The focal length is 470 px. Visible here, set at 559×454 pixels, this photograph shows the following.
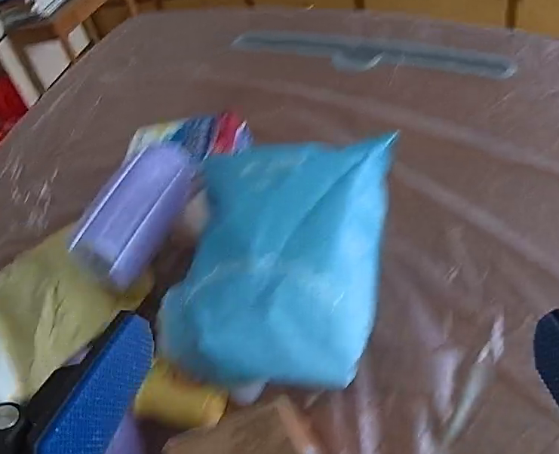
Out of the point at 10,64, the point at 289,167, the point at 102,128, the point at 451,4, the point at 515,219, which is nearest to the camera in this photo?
the point at 289,167

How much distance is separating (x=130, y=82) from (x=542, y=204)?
39.5 centimetres

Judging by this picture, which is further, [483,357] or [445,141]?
[445,141]

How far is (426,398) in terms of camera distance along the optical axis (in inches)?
8.22

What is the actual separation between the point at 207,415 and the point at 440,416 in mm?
112

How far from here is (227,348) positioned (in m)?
0.192

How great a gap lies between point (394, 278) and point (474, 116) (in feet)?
0.482

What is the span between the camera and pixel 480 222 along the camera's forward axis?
0.851ft

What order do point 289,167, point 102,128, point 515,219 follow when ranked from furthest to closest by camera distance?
point 102,128 → point 515,219 → point 289,167

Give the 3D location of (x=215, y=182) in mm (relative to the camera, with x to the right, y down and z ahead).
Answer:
(-32, -22, 230)

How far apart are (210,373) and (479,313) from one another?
0.140 m

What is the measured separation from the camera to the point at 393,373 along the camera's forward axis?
221 mm

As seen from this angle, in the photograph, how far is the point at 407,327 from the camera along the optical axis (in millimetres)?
233

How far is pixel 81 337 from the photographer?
0.755ft

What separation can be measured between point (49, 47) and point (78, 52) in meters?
0.238

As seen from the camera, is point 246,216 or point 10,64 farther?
point 10,64

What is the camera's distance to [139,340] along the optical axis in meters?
0.111

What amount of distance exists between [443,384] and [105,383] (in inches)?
6.77

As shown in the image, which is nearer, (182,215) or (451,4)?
(182,215)

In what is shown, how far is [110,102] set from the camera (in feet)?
1.420

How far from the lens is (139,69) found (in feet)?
1.499

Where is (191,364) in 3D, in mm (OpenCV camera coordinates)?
(-42, 63, 205)

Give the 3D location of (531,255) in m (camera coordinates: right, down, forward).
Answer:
(0.142, 0.018, 0.237)
